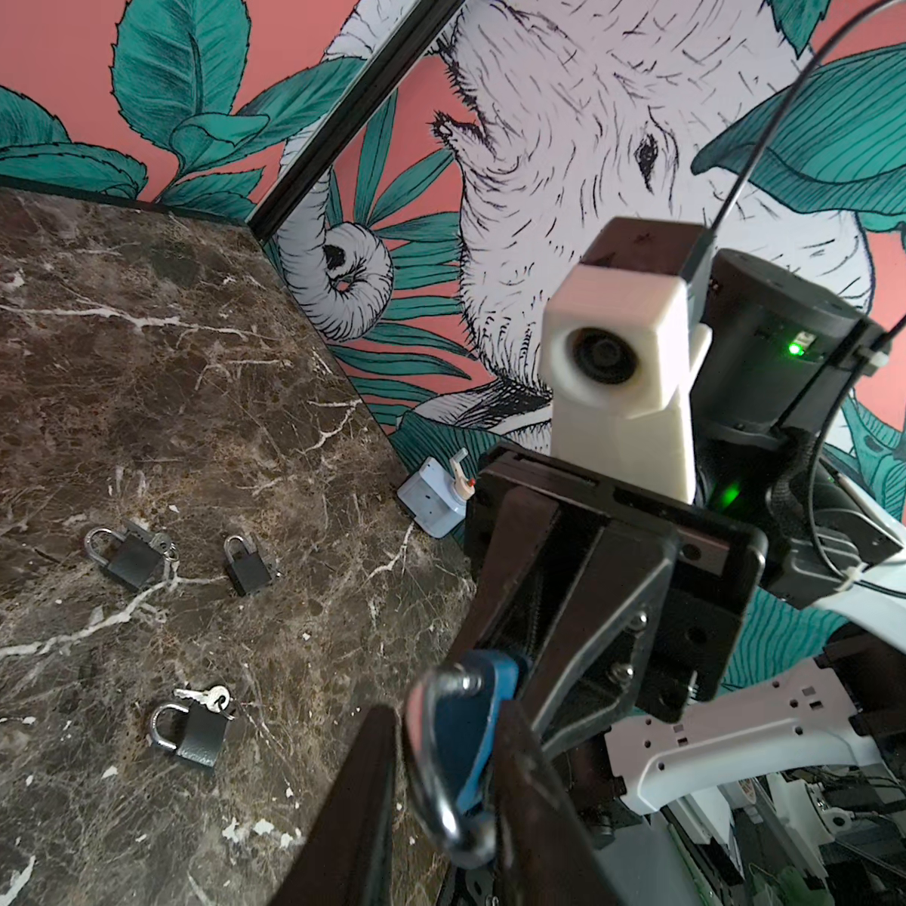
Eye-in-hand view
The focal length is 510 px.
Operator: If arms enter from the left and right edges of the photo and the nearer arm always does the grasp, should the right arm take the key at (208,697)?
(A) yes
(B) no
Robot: B
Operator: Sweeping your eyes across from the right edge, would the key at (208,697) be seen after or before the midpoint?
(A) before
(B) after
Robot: B
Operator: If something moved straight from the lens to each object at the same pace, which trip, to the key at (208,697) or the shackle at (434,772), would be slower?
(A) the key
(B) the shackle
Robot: A
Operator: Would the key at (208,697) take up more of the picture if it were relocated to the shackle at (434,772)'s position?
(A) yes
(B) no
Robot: A
